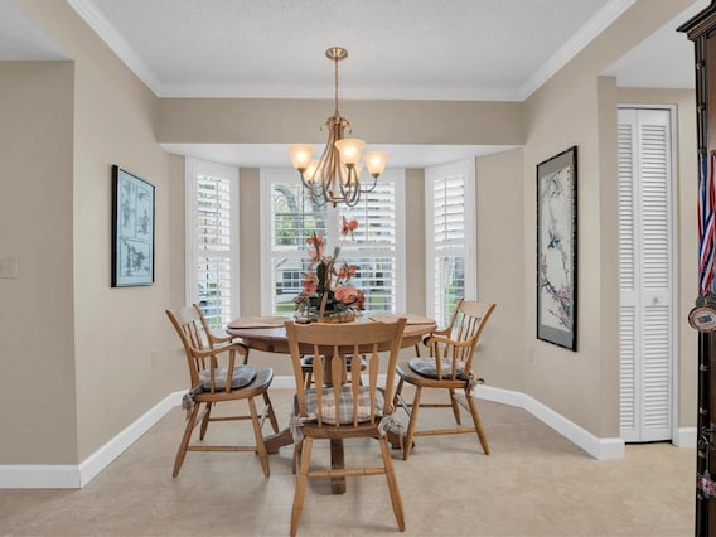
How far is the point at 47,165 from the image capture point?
2.36 meters

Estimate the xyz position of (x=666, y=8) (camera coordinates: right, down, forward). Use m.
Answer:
(1.53, -1.29, 2.26)

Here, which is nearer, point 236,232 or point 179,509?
point 179,509

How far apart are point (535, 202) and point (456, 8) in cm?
166

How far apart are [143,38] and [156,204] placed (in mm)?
1255

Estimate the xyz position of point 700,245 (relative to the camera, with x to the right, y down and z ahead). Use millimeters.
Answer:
(1205, -82, 1612)

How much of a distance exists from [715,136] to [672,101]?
1737mm

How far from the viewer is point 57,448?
2378 millimetres

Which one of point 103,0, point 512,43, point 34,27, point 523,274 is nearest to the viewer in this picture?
point 34,27

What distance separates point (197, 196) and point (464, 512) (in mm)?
3272

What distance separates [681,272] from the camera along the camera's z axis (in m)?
2.97

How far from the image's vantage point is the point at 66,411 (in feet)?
7.79

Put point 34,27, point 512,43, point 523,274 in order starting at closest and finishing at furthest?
point 34,27 < point 512,43 < point 523,274

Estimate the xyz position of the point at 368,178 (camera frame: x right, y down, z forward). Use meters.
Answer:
(0.10, -0.90, 4.44)

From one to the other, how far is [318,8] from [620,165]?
84.3 inches

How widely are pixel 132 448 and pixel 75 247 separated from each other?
140cm

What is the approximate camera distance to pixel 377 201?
4462 millimetres

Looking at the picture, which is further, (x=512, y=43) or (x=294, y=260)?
(x=294, y=260)

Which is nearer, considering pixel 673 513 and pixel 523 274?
pixel 673 513

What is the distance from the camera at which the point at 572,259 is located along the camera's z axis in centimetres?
307

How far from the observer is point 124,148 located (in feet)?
9.82

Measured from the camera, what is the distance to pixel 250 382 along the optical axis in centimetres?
261

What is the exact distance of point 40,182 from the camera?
2.36 metres
